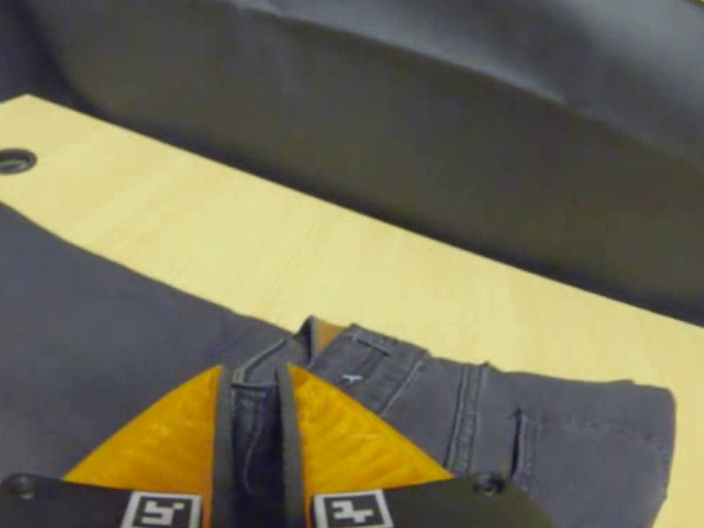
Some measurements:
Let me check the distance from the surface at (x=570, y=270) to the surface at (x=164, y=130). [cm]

Around 50.3 centimetres.

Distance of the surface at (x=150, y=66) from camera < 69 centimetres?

Yes.

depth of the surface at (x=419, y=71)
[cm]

Around 37.6 centimetres.

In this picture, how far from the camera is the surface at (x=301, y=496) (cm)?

Around 8.0 centimetres.

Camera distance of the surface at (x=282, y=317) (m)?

Around 0.321 metres.

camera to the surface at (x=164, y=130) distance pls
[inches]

Around 17.5 inches.

